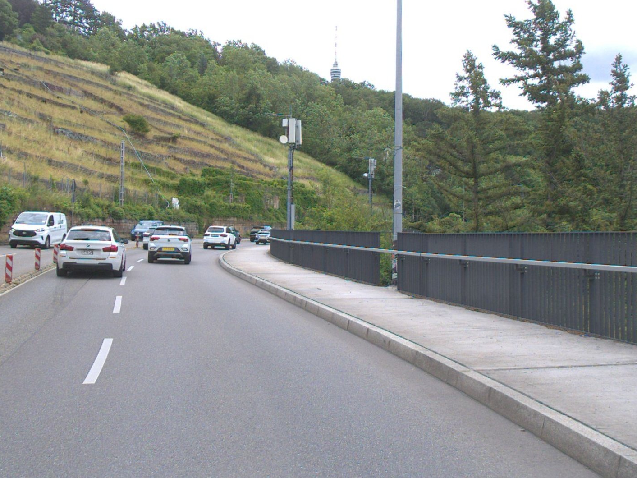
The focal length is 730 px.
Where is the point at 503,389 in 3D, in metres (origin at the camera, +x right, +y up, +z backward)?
(1.61, -1.25, -6.45)

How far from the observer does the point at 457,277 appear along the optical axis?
14.0 m

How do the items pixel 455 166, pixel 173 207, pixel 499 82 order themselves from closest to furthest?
pixel 499 82, pixel 455 166, pixel 173 207

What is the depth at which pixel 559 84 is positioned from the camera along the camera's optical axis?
2460 centimetres

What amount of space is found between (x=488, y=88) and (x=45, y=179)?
132 feet

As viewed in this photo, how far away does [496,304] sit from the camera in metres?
12.5

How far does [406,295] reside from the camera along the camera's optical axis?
15562mm

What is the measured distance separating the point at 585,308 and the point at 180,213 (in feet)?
235

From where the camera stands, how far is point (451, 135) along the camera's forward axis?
30299 mm

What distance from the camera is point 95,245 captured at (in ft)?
65.1

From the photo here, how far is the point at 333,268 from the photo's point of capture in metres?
22.6

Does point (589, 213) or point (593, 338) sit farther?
point (589, 213)

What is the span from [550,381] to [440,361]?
1475 millimetres

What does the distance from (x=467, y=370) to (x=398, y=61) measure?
11.9 m

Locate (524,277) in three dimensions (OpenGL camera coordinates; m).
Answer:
(3.23, -0.58, -11.61)

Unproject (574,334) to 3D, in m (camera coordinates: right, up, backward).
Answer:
(3.28, -1.17, -9.53)

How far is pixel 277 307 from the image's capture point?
14.4 metres

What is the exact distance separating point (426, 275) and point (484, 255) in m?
3.07

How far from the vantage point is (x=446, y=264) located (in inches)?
574

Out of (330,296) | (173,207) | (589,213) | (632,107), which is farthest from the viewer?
(173,207)

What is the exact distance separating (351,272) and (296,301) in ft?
18.1

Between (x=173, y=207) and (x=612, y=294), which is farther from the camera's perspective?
(x=173, y=207)

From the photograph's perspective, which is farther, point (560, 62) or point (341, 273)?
point (560, 62)
